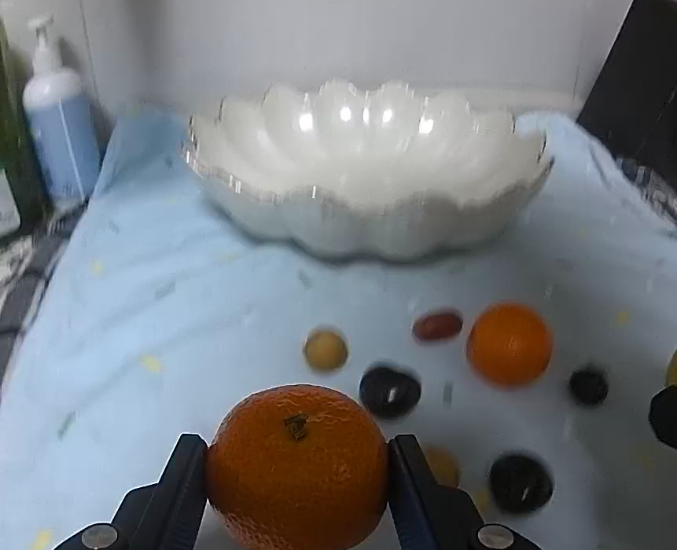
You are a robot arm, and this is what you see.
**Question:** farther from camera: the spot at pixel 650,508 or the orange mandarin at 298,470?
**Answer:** The spot at pixel 650,508

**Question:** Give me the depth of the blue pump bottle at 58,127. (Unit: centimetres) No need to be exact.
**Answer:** 35 cm

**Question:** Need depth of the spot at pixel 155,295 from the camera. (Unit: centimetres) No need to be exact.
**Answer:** 29 cm

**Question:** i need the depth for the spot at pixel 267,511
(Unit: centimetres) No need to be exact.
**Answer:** 9 cm

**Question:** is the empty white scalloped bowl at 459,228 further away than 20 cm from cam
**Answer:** Yes

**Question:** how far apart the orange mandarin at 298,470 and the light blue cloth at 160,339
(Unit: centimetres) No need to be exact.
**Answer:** 19 cm

